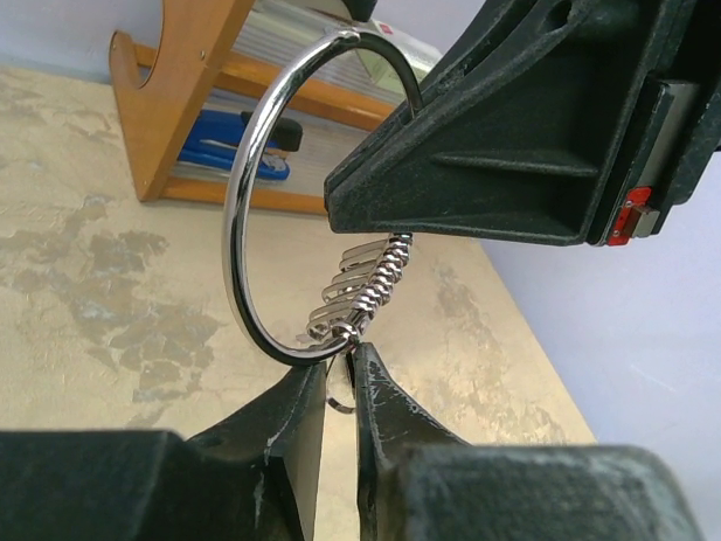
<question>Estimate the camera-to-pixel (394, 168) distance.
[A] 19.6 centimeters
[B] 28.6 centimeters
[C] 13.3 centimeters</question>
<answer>C</answer>
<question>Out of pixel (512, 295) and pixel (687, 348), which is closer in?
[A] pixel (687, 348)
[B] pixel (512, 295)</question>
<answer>A</answer>
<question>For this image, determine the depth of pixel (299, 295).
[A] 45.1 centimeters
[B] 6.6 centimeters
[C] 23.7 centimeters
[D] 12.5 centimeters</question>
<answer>A</answer>
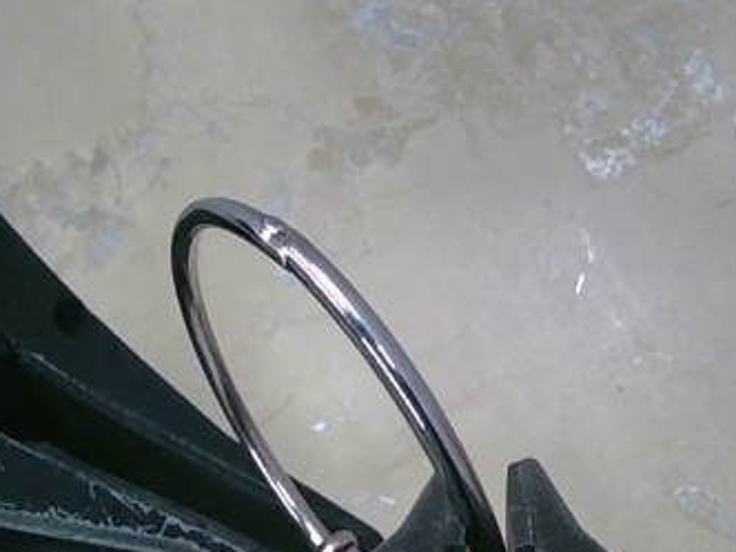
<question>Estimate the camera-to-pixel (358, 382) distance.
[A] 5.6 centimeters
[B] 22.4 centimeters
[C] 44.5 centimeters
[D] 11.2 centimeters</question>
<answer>C</answer>
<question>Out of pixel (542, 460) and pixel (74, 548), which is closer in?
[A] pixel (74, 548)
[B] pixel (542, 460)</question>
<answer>A</answer>
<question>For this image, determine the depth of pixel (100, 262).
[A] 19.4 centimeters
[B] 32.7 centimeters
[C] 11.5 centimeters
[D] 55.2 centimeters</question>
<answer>D</answer>
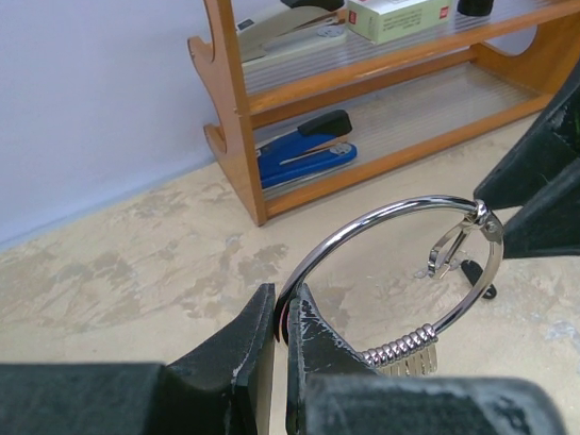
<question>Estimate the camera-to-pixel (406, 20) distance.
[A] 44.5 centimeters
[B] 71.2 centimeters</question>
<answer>A</answer>
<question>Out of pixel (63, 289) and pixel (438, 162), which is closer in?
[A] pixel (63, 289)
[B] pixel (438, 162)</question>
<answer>A</answer>
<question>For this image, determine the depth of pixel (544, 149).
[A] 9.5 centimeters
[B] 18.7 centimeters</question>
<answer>B</answer>
